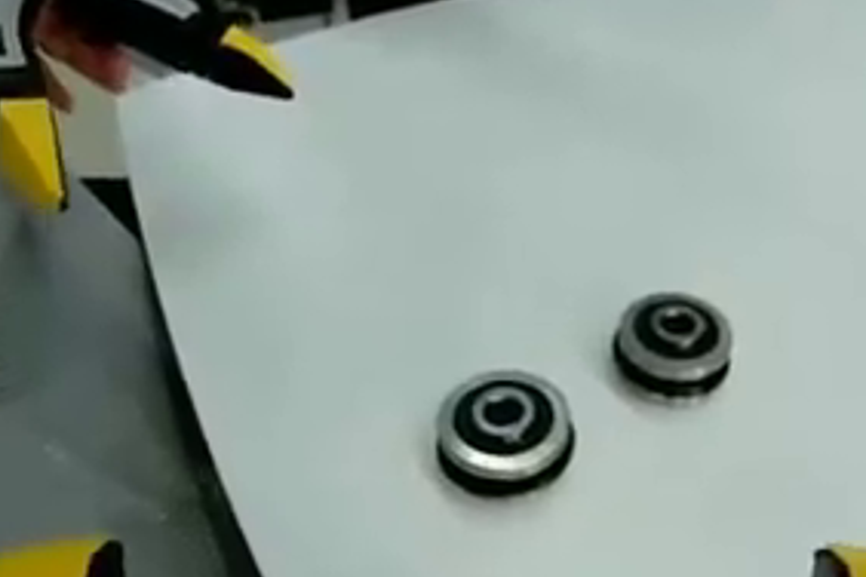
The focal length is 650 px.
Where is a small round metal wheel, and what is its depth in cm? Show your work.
Pixel: (502, 422)
Endpoints: (437, 434), (572, 434)
Apparent size = 572 − 437 = 135 px
Real size ≈ 4.2 cm
Depth = focal length × real size / apparent size = 650 × 4.2 / 135 = 20.2 cm
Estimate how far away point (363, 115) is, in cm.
44.5
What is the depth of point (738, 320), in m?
0.250
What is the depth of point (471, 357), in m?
0.245
